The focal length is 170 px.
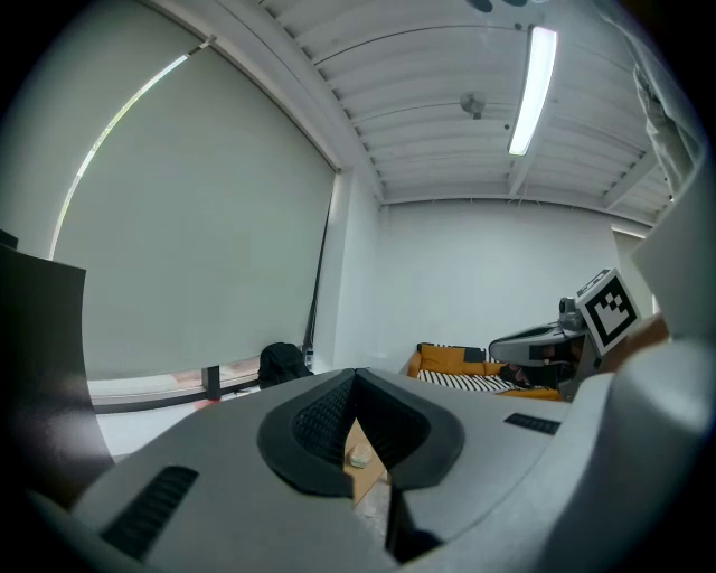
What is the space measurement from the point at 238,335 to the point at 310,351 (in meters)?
0.645

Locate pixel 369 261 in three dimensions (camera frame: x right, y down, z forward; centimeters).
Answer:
(21.4, -36.9, 212.8)

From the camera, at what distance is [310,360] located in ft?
4.599

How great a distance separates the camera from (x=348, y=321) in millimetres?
1655

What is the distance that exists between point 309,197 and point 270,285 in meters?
0.850

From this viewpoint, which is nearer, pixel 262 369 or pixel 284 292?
pixel 262 369

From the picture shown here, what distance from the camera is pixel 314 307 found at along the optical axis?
1572mm

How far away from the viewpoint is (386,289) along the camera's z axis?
7.662ft

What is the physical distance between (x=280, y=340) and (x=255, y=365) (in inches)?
10.70

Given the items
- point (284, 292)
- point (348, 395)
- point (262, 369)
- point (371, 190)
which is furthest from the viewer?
point (371, 190)

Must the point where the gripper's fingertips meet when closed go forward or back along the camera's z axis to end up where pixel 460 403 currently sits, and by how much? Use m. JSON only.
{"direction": "back", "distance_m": 0.051}

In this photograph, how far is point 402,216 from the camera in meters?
2.391

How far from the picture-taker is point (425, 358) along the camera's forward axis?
179.2cm

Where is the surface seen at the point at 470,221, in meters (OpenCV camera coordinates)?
(1.622, -0.956, 1.960)

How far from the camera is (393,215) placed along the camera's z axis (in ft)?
8.051

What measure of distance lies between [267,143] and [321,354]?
1.735m

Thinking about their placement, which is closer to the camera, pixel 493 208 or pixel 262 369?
pixel 262 369

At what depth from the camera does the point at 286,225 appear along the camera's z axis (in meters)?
1.160

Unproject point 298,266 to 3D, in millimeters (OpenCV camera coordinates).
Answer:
(-447, -190, 1333)

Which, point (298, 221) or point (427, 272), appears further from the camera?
point (427, 272)

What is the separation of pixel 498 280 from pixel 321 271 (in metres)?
2.141

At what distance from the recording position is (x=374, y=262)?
2277 mm

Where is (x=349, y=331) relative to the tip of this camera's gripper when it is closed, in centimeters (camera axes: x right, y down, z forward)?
(-4.2, 37.4, 158.3)

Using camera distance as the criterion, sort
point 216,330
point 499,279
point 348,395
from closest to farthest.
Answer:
1. point 348,395
2. point 216,330
3. point 499,279

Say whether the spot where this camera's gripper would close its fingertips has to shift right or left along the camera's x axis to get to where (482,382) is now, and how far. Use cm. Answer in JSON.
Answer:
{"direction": "right", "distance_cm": 126.8}

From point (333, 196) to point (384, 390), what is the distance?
193.8 cm

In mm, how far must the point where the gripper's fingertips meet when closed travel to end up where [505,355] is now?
200
